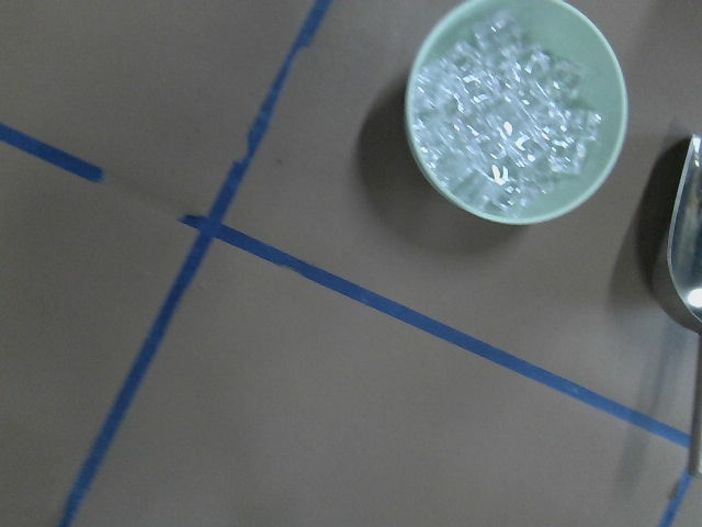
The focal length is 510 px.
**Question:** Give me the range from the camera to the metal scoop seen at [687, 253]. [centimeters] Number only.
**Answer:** 34.6

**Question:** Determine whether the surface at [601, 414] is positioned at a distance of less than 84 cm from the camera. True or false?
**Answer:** True

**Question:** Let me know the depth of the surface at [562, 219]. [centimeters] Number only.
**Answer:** 36.3

